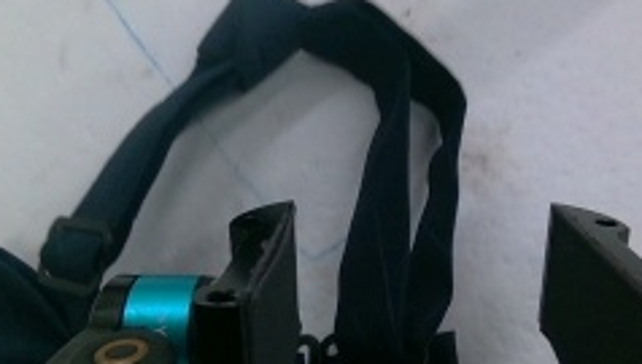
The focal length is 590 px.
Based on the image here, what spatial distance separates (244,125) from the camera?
139 mm

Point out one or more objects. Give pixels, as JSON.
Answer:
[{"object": "neck strap", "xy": [408, 168]}]

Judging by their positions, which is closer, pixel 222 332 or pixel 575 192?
pixel 222 332

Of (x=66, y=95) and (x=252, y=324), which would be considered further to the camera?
(x=66, y=95)

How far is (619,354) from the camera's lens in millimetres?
72

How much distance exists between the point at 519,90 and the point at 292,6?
0.188 ft

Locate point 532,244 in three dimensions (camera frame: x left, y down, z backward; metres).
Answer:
(-0.048, 0.014, -0.129)

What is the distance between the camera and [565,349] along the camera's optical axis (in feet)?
0.291

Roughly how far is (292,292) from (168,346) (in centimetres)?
2.6

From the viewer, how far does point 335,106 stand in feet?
0.458

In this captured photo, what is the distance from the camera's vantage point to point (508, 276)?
12.7cm

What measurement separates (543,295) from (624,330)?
3.0 cm

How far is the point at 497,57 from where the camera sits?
14.1 centimetres

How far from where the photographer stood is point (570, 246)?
8.9 centimetres

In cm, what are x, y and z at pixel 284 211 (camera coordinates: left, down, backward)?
(0.6, 0.5, -9.4)

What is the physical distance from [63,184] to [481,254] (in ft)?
0.315

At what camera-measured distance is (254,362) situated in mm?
71

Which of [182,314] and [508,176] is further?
[508,176]
